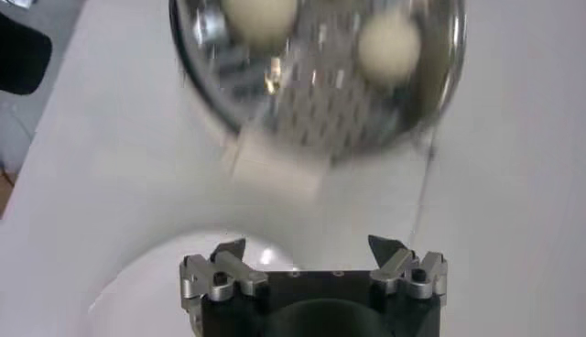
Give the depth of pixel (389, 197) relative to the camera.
Around 20.6 in.
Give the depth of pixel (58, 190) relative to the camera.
Around 14.2 in.
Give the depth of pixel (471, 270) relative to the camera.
Around 19.8 in.
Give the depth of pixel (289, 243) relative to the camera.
Around 18.0 in.
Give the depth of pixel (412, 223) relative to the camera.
Around 21.2 in.
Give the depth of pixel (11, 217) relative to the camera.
Around 13.6 in.
